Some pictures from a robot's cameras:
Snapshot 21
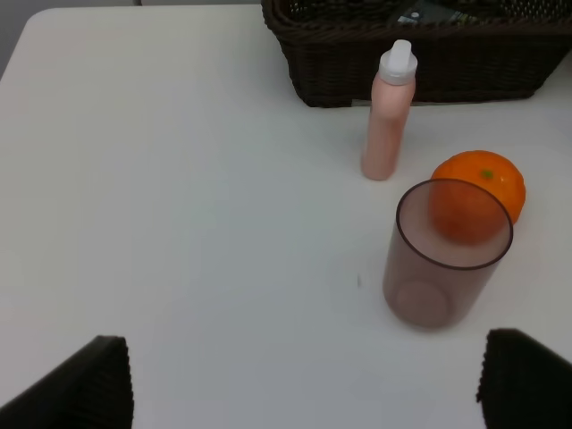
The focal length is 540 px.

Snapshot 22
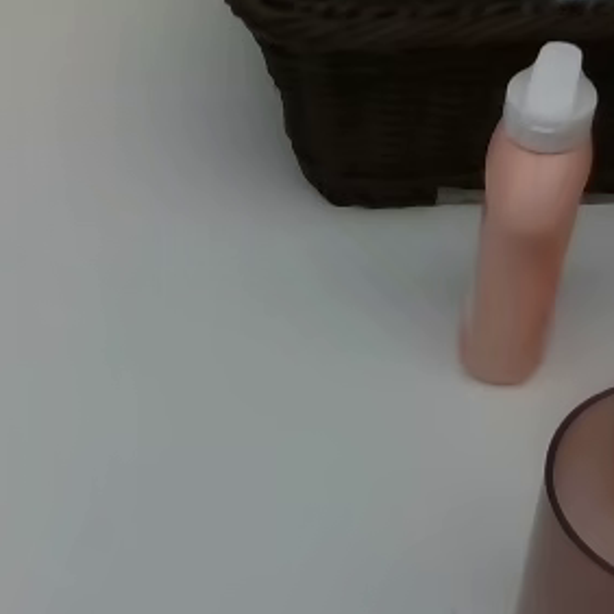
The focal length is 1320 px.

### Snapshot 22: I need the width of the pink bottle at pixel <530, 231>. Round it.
3 centimetres.

